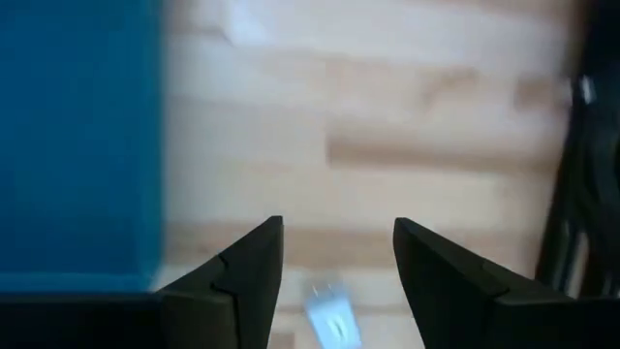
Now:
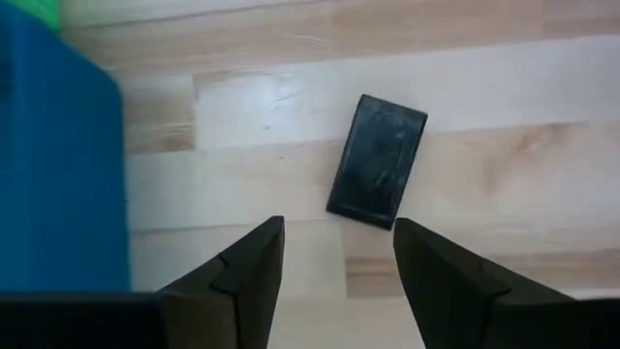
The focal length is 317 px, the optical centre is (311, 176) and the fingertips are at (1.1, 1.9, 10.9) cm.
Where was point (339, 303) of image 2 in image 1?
[323, 175]
